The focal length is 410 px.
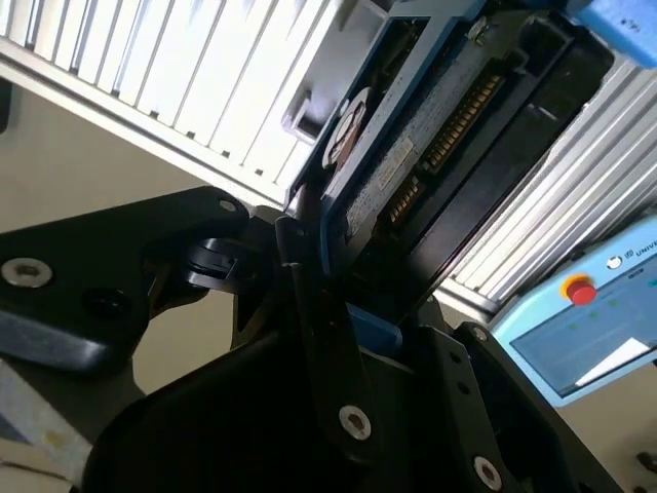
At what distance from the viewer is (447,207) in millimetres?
102

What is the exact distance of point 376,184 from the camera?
0.121 metres

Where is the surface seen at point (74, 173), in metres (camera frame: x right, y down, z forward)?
(-0.799, -0.226, 1.277)

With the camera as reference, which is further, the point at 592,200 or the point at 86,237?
the point at 592,200

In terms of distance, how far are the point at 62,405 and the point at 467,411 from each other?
72mm

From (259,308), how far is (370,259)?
0.032 meters

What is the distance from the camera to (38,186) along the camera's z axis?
1.302 meters

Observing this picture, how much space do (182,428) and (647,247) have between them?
0.562 m

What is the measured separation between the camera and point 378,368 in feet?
0.309

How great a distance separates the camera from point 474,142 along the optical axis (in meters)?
0.097

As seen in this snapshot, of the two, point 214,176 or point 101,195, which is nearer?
point 214,176

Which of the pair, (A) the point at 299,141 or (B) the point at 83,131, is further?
(B) the point at 83,131

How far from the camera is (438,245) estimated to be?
0.104 meters

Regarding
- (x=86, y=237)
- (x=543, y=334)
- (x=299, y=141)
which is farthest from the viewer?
(x=543, y=334)

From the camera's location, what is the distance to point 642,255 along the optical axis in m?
0.469

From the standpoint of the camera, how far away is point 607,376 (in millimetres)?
569

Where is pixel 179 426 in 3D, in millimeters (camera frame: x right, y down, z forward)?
(-22, 28, 61)

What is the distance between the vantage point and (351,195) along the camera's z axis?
133mm

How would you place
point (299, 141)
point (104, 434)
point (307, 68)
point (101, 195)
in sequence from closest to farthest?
point (104, 434) → point (307, 68) → point (299, 141) → point (101, 195)

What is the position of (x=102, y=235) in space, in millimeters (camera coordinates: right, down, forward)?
(-45, -2, 80)

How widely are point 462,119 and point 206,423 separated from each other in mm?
86

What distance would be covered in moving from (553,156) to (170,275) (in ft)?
1.492

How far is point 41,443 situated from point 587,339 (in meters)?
0.618
